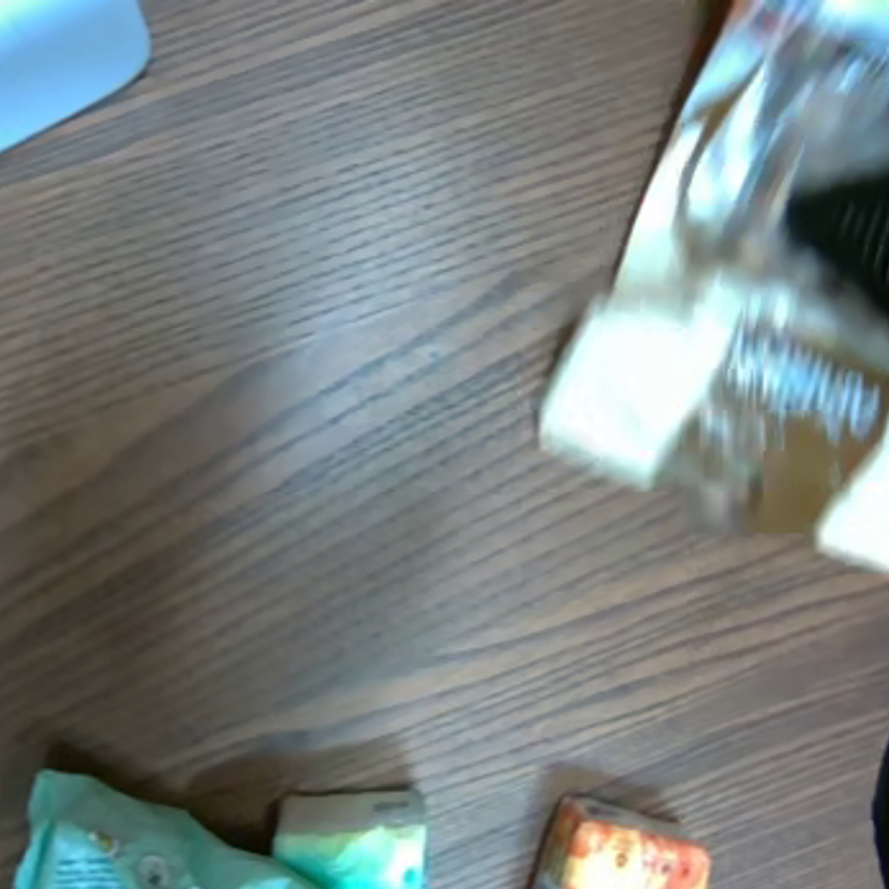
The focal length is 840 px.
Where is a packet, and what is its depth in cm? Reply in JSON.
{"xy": [349, 836], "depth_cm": 27.6}
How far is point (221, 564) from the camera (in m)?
0.291
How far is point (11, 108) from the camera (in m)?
0.250
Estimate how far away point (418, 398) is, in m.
0.294
